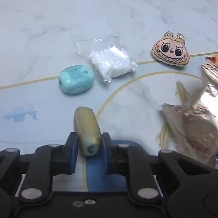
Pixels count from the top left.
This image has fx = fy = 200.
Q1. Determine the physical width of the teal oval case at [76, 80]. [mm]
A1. 38 millimeters

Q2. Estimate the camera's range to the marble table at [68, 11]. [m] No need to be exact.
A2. 0.31 meters

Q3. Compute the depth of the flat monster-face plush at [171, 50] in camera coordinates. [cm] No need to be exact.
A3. 24 centimeters

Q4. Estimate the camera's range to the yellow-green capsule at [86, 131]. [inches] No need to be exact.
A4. 6 inches

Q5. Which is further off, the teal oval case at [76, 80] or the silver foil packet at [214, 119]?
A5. The teal oval case

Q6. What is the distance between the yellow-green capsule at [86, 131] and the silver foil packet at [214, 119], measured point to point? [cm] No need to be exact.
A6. 11 centimeters

